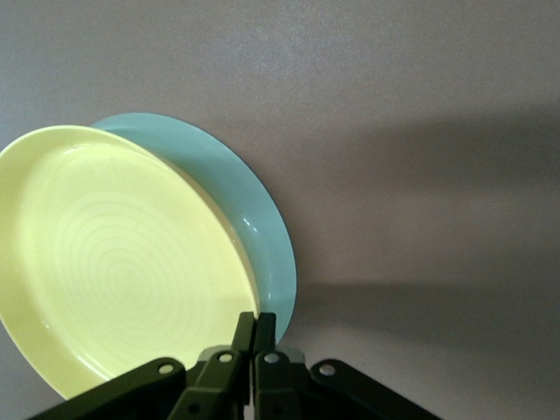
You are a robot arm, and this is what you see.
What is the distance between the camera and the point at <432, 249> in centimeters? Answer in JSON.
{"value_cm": 15.8}
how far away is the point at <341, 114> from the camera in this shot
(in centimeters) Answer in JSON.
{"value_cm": 15.3}
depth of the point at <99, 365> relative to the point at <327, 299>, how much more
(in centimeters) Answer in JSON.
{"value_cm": 4.1}
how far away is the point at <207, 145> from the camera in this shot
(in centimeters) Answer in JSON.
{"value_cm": 17.8}
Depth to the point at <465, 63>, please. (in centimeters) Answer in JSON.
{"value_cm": 13.2}
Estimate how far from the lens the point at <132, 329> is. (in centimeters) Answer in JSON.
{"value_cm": 21.3}
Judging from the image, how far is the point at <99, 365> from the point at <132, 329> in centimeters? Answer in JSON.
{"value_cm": 4.1}
